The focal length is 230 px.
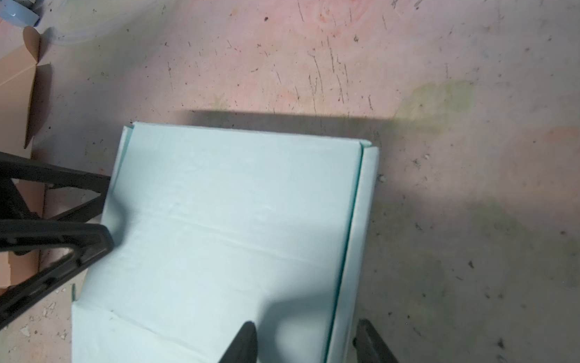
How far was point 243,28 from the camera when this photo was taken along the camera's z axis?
198 mm

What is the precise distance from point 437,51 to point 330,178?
103 mm

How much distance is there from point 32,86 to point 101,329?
0.323m

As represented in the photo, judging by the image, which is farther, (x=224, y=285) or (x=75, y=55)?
(x=75, y=55)

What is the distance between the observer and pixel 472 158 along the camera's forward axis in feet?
0.388

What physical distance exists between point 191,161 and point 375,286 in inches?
4.69

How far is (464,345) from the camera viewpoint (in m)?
0.103

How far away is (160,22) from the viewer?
0.789ft

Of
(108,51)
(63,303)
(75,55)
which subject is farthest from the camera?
(75,55)

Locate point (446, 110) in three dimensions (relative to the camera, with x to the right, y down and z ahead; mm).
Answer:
(87, -36, 128)

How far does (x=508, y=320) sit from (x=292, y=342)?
0.328 ft

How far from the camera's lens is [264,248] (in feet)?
0.347

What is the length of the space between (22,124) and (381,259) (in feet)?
1.294

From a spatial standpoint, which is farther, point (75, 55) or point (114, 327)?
point (75, 55)

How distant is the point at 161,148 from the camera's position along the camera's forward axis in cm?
14.5

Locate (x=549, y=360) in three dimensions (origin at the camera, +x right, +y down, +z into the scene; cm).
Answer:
(11.3, 7.2, 9.1)

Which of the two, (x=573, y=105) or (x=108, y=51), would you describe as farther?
(x=108, y=51)

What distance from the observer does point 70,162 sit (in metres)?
0.253

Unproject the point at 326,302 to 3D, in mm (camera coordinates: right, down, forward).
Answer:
(14, 45, 90)

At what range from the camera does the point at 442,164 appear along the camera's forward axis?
0.402ft

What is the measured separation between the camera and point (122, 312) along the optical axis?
0.128 meters

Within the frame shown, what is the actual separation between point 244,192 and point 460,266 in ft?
0.368

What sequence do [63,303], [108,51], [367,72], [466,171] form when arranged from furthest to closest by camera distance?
[108,51]
[63,303]
[367,72]
[466,171]
